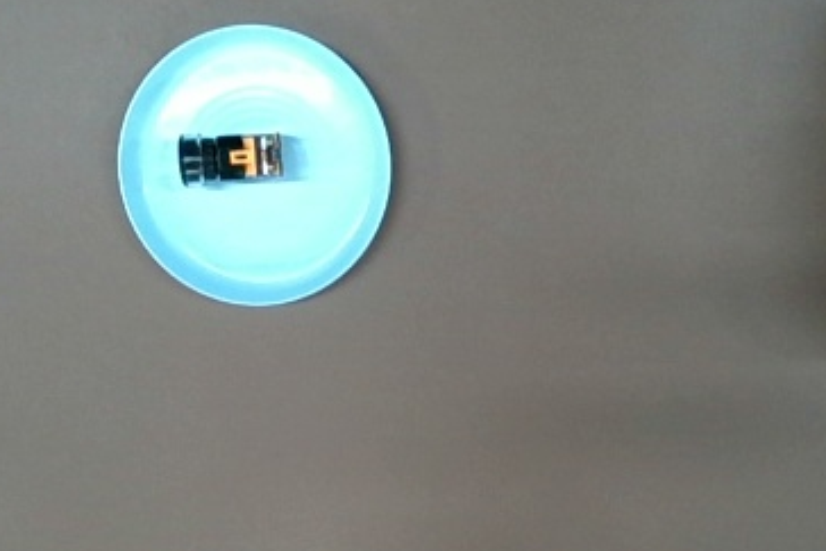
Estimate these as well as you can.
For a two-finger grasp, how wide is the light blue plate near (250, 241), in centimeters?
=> Around 18.3 centimeters
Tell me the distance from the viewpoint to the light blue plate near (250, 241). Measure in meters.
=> Around 0.609 meters
